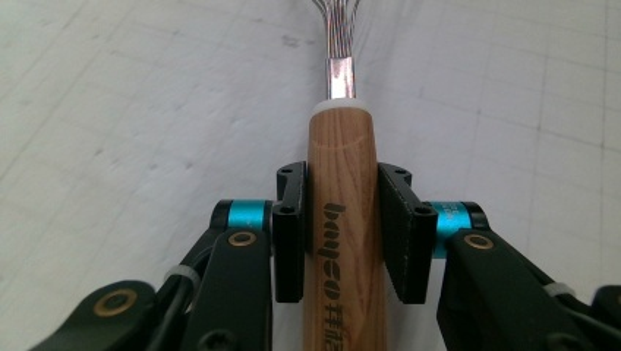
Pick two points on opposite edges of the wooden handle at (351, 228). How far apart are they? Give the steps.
Real size ≈ 1.7 cm
Opposite edges: (312, 228), (378, 228)
Size in pixels = 378 − 312 = 66 px
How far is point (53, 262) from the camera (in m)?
0.12
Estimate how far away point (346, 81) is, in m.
0.12
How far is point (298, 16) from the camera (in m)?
0.16
